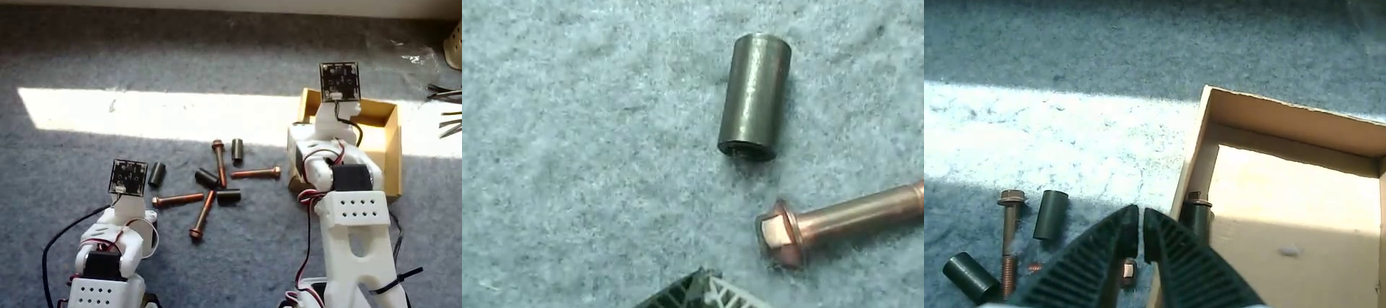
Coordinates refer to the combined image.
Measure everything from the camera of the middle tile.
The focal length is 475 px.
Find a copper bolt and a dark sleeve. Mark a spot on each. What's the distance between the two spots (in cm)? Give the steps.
Copper bolt: pixel (881, 213), depth ≈ 13.3 cm
Dark sleeve: pixel (756, 94), depth ≈ 13.6 cm
Difference in the image plane ≈ 4.9 cm
Depth difference = 13.6 - 13.3 = 0.3 cm
Straight-line distance = sqrt(difference in the image plane^2 + depth difference^2) = sqrt(4.9^2 + 0.3^2) = 4.9 cm
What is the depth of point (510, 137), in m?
0.15
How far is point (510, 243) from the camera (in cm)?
14.7
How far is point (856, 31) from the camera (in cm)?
15.3
